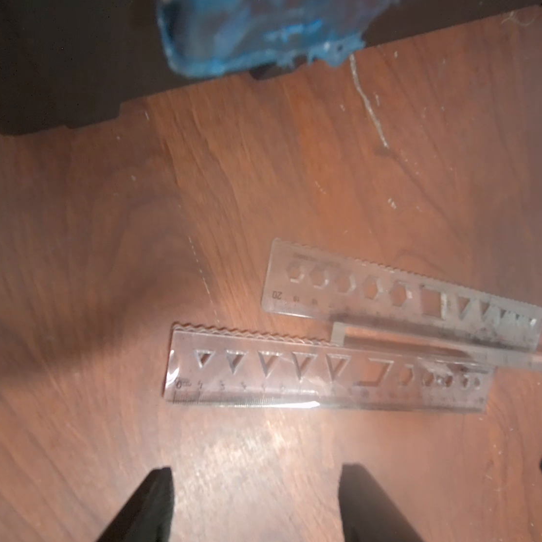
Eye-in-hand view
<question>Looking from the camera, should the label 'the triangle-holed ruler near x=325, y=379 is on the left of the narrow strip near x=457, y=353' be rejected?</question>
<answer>no</answer>
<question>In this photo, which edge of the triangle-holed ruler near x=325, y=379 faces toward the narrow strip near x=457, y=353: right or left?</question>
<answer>right</answer>
